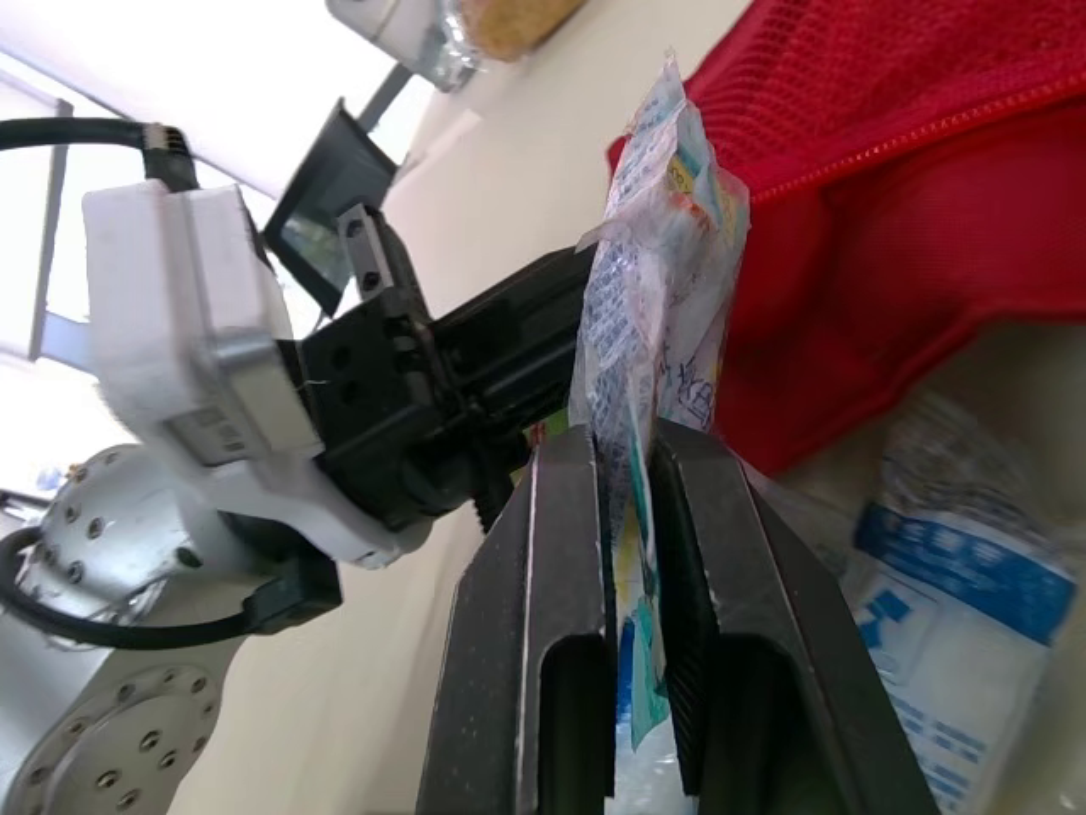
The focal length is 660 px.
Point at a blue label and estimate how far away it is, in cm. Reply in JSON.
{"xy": [1005, 584], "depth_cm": 10.4}
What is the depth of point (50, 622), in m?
0.17
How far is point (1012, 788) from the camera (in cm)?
10.8
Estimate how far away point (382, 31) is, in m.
0.60
